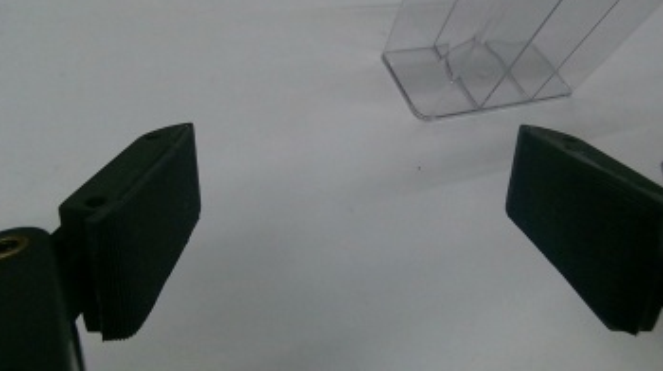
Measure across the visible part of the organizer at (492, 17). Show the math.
Physical size ≈ 13.5 cm
Opposite edges: (396, 17), (645, 17)
Size in the image = 645 - 396 = 249 px
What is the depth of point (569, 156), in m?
0.085
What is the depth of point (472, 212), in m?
0.209
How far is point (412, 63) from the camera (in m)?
0.254
